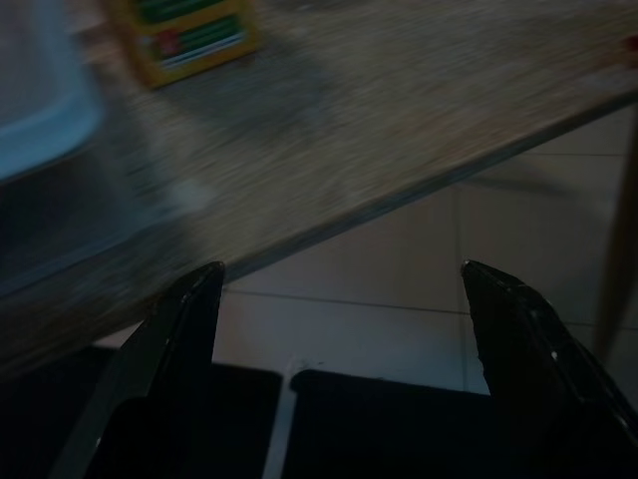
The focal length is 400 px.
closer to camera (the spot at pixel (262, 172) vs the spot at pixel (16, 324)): The spot at pixel (16, 324).
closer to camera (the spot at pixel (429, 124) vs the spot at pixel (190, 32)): The spot at pixel (429, 124).
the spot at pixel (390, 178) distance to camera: 15.5 centimetres.
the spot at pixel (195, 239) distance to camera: 14.2 centimetres.
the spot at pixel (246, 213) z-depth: 15.0 centimetres.
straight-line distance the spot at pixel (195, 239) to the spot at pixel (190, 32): 12.9 centimetres.
